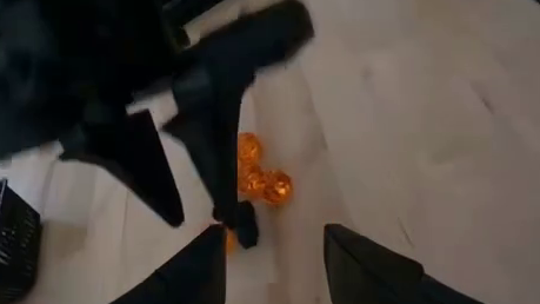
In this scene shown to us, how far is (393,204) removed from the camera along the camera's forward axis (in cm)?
21.5

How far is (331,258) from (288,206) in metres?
0.15

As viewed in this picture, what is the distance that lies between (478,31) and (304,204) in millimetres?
158

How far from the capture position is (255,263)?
0.24m

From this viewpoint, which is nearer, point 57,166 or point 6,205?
point 6,205

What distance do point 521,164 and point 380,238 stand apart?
0.256ft

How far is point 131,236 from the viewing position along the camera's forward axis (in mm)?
310

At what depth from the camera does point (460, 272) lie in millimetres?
180

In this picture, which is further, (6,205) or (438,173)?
(6,205)

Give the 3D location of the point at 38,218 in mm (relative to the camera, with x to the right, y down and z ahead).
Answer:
(-238, 68, 373)

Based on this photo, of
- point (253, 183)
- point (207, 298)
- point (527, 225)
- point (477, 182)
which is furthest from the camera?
point (253, 183)

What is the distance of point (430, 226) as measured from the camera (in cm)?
19.9

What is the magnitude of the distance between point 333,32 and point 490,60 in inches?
5.05

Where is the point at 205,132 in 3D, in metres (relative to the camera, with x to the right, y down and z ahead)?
(-0.031, -0.009, 0.184)

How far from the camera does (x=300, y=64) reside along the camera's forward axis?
0.33 meters

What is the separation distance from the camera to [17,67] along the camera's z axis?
0.429 ft

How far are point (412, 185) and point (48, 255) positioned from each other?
336 millimetres

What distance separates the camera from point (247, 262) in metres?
0.24

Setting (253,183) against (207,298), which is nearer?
(207,298)

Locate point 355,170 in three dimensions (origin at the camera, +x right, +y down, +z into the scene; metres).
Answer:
(0.053, 0.012, 0.240)

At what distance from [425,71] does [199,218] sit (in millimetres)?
187

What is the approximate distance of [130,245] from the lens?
0.996 ft

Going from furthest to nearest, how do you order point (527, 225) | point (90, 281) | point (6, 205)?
point (6, 205) → point (90, 281) → point (527, 225)
